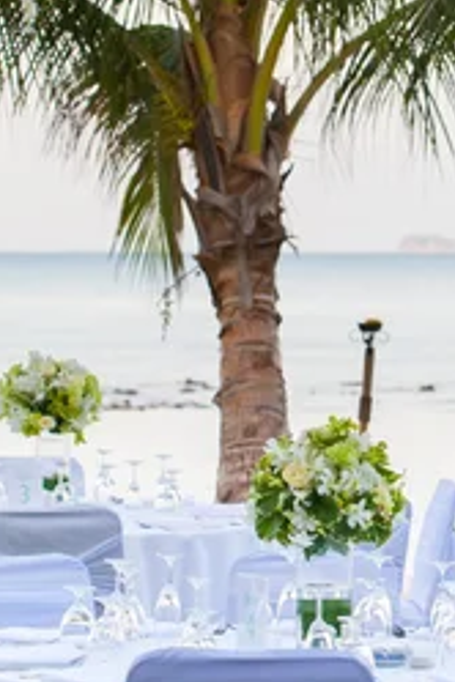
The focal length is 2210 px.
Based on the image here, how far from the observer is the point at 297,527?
4715 millimetres

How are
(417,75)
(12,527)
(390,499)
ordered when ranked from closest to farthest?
(390,499), (12,527), (417,75)

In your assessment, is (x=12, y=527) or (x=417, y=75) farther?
(x=417, y=75)

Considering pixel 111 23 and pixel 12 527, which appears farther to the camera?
pixel 111 23

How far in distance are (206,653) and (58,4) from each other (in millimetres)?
5276

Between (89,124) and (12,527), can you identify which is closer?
(12,527)

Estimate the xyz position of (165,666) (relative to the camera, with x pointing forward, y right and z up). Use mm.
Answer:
(3659, -100, -534)

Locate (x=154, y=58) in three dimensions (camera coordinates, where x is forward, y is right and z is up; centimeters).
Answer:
(879, -29, 112)

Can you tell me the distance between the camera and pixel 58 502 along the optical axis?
751cm

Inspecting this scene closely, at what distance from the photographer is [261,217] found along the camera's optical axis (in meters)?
8.65

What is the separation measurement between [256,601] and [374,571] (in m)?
1.83

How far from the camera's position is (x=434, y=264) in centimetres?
4316

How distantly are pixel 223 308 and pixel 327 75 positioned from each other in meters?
1.01

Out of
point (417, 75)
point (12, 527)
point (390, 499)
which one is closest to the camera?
point (390, 499)

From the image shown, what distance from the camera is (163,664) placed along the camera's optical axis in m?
3.66

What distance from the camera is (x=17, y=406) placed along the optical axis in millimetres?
7621

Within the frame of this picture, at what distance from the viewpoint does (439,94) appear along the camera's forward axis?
8824mm

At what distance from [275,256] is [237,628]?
162 inches

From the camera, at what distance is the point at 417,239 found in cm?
4207

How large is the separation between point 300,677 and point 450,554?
3.64 metres

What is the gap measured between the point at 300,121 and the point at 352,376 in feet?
70.4

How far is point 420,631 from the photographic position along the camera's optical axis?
4.93m

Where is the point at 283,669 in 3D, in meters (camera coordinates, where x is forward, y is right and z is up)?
(3.67, 0.09, -0.54)
